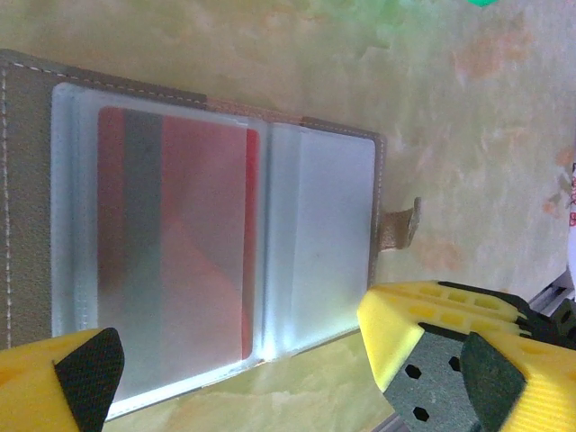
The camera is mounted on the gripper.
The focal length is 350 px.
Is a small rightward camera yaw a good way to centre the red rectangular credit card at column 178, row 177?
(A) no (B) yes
(A) no
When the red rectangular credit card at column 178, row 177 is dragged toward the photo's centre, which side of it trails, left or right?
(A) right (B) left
(B) left
